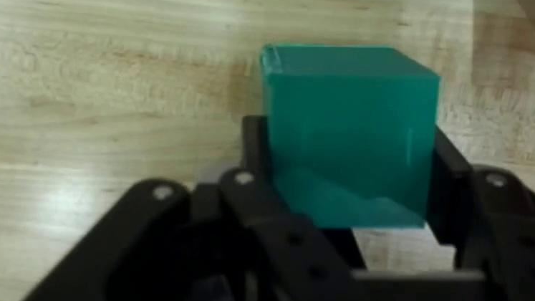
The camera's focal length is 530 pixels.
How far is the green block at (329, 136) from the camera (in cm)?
14.5
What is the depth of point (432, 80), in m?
0.138
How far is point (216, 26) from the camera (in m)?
0.191
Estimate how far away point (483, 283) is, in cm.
9.3
